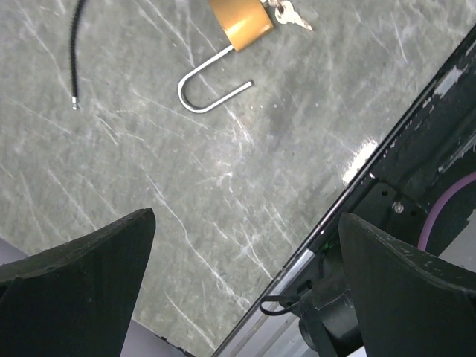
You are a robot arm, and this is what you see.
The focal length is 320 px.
the key at column 287, row 16 distance along gripper axis	9.9 inches
the key at column 287, row 16 side relative to gripper (left/right)	right
left/right shift for the brass padlock at column 241, row 14	0.6 inches to the left
